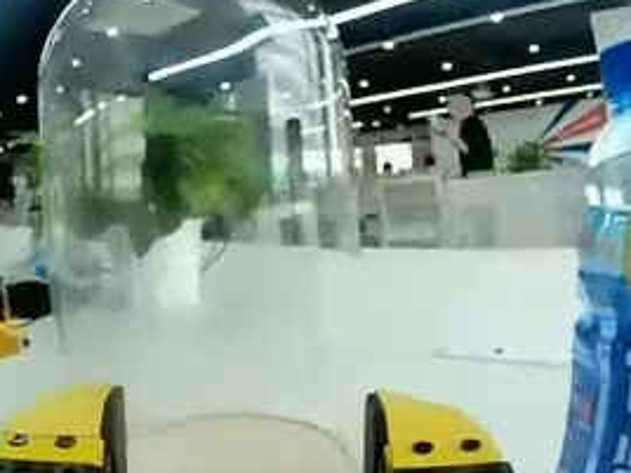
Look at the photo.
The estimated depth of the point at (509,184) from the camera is 1.11 m.
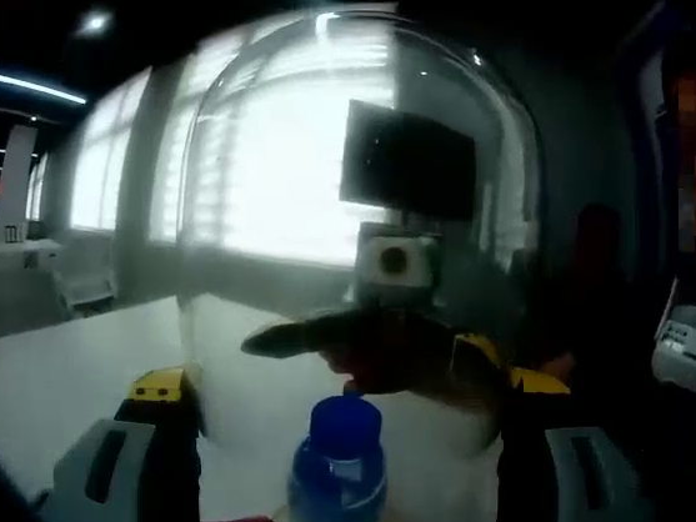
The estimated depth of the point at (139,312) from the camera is 0.71 m.
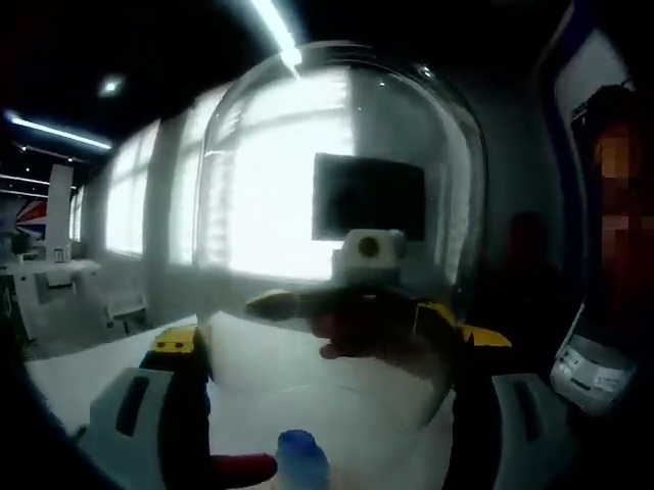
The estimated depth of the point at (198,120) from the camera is 1.73 m.
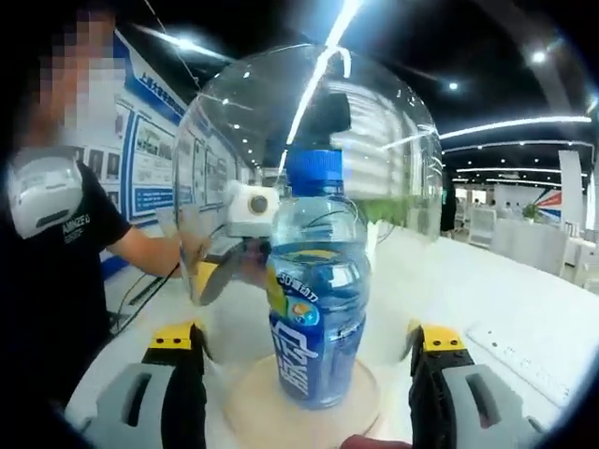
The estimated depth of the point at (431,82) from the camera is 1.83 m.
